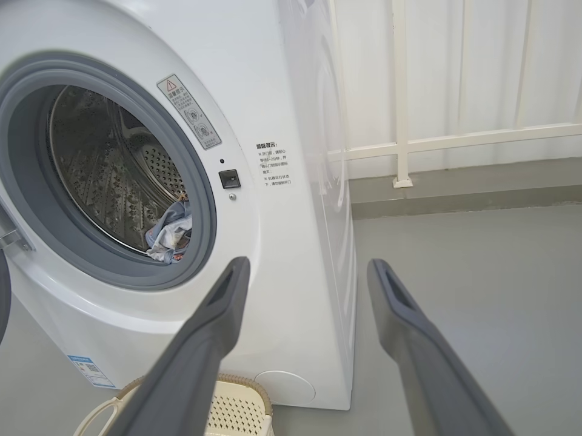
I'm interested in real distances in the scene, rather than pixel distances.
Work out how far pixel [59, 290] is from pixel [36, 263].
approx. 58 millimetres
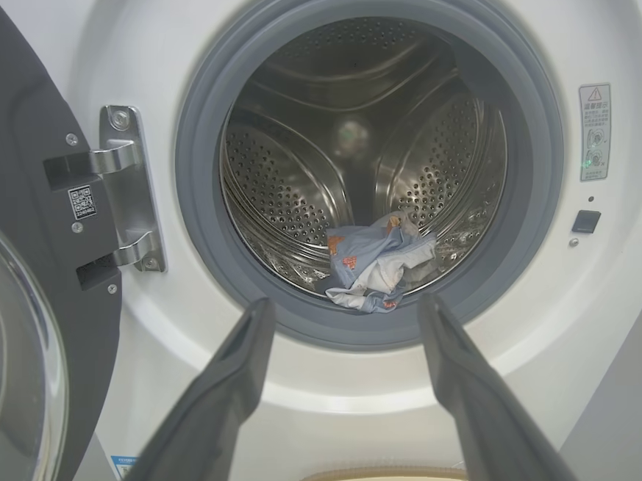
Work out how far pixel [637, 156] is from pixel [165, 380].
approx. 477 millimetres
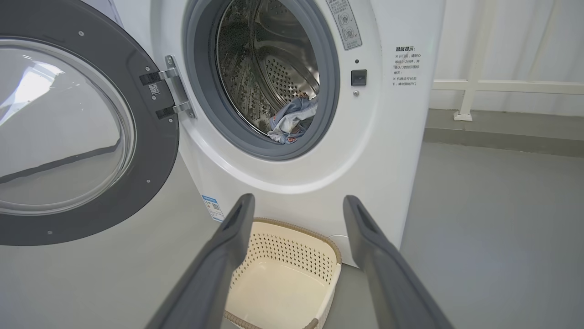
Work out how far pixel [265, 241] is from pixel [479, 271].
approx. 502 millimetres
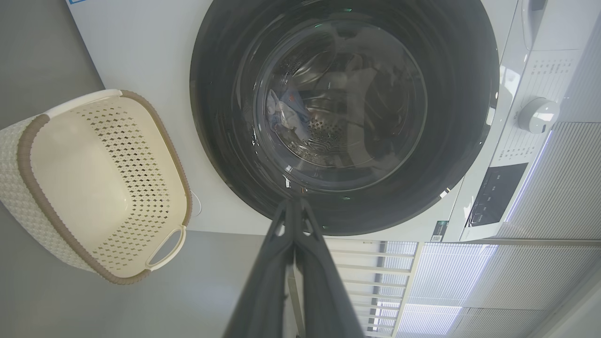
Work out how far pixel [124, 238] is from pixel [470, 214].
approx. 696 millimetres
